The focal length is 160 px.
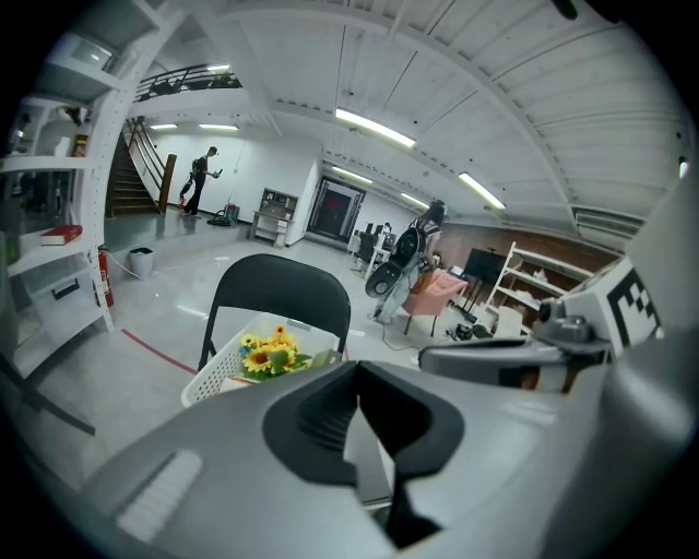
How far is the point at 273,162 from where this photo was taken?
3258 mm

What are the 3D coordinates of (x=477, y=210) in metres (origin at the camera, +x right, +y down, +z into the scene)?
(3.625, -2.008, 3.968)

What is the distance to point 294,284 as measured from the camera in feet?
1.66

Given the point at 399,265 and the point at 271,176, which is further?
the point at 271,176

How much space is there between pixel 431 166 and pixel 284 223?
3.37 m

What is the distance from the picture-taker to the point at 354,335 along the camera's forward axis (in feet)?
5.24

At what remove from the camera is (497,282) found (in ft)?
9.03

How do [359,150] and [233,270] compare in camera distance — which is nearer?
[233,270]

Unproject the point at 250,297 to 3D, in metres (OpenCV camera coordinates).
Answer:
(-0.324, 0.060, 0.463)

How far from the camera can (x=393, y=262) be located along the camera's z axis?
167.1 cm

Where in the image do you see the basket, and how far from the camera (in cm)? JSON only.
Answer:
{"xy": [221, 375], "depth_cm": 28.6}

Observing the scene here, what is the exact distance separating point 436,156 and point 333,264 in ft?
10.56

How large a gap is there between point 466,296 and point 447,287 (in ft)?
8.48

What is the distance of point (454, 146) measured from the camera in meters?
2.02

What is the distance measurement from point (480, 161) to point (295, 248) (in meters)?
4.44

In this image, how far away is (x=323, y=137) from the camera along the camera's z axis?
10.320ft

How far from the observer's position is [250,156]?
3086 millimetres

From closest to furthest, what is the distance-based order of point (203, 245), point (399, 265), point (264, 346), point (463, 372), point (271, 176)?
point (463, 372), point (264, 346), point (399, 265), point (203, 245), point (271, 176)

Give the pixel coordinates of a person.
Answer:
(202, 178)
